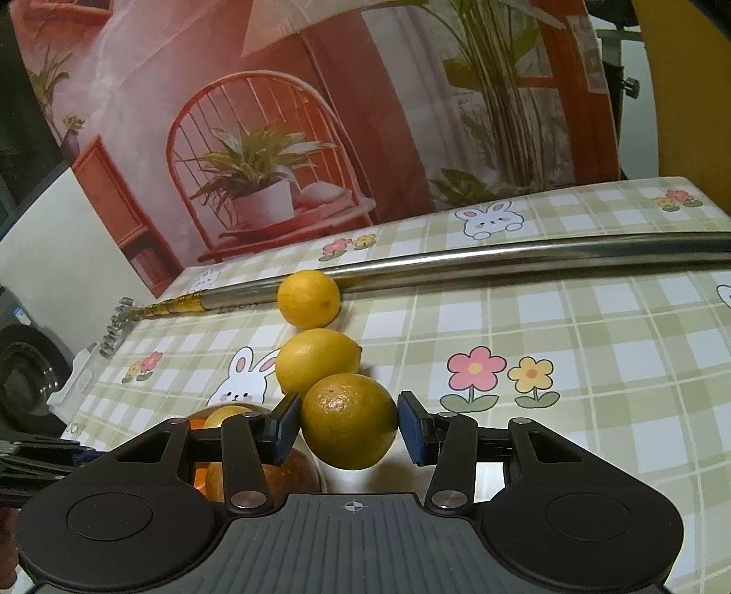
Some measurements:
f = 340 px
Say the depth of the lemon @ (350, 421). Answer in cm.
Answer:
12.3 cm
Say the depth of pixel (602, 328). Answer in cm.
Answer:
19.1 cm
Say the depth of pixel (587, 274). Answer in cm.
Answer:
23.0 cm
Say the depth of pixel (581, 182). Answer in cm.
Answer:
47.3 cm
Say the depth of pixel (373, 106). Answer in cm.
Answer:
49.7 cm
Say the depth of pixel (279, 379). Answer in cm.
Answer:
23.0 cm
